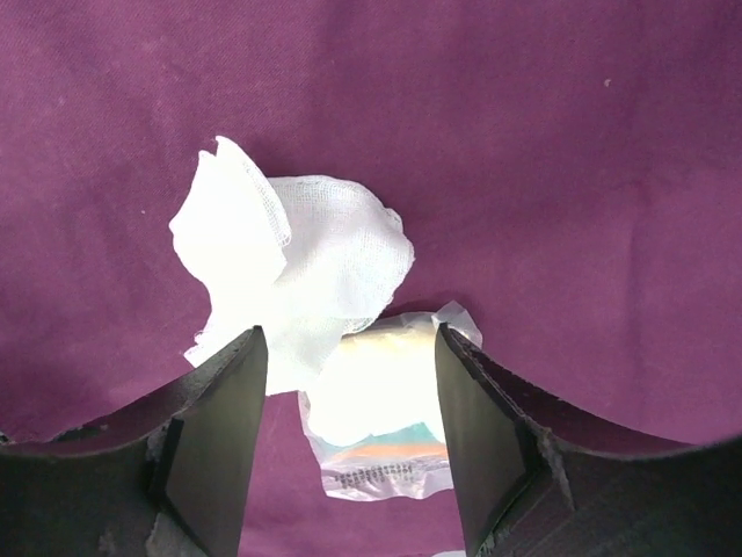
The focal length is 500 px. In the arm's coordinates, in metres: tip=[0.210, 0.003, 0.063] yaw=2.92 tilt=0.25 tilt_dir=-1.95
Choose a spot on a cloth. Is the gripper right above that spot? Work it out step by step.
Cloth: pixel (293, 246)
Spot straight below the gripper: (347, 301)
Offset right in the image ≈ -0.016 m
Offset up in the image ≈ 0.018 m
Image right, in the arm's axes = (cos(yaw), sin(yaw)) = (cos(2.92), sin(2.92)) = (-0.976, 0.220)
Image up, in the arm's axes = (-sin(yaw), cos(yaw)) = (-0.220, -0.976)
Move = offset right × image right + offset up × image up = -0.016 × (-0.976, 0.220) + 0.018 × (-0.220, -0.976) = (0.012, -0.021) m
New position = tip + move = (0.210, 0.003) + (0.012, -0.021) = (0.222, -0.018) m
Length of the move = √(0.012² + (-0.021)²) = 0.024 m
Lined up (within 0.02 m)? 0.024 ≥ 0.02, so no
